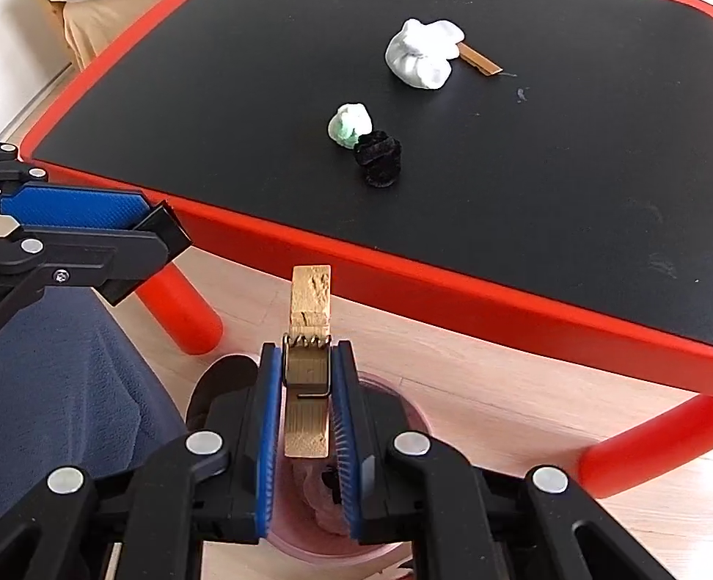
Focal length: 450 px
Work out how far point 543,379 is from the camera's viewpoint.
Its depth is about 0.657 m.

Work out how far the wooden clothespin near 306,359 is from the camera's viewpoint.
Its depth is about 0.124 m.

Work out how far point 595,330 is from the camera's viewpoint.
Its depth is about 0.206 m.

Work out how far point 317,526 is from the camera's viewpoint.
Its depth is about 0.554 m.

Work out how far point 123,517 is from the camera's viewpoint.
Its depth is about 0.063 m.

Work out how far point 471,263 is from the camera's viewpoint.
Its depth is about 0.228 m.

